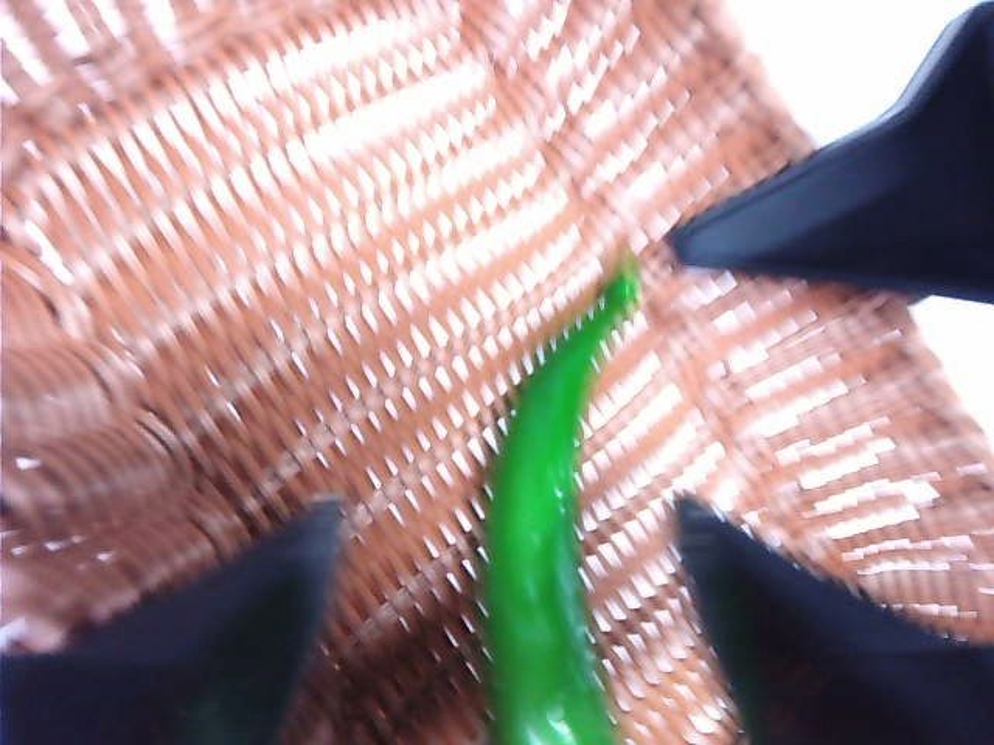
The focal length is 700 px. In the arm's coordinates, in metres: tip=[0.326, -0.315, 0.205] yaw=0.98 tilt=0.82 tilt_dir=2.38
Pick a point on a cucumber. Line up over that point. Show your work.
Cucumber: pixel (545, 590)
Spot straight below the gripper: (488, 546)
Offset right in the picture ~ 0.012 m
Offset up in the picture ~ -0.010 m
Picture right, in the arm's axes = (cos(yaw), sin(yaw)) = (cos(0.98), sin(0.98)) = (0.557, 0.830)
Picture up, in the arm's axes = (-sin(yaw), cos(yaw)) = (-0.830, 0.557)
Move = offset right * picture right + offset up * picture up = 0.012 * (0.557, 0.830) + (-0.010) * (-0.830, 0.557) = (0.015, 0.004) m
New position = tip + move = (0.326, -0.315) + (0.015, 0.004) = (0.341, -0.311) m
Length of the move = sqrt(0.015**2 + 0.004**2) = 0.016 m
Already lined up (within 0.02 m)? 0.016 < 0.02, so yes
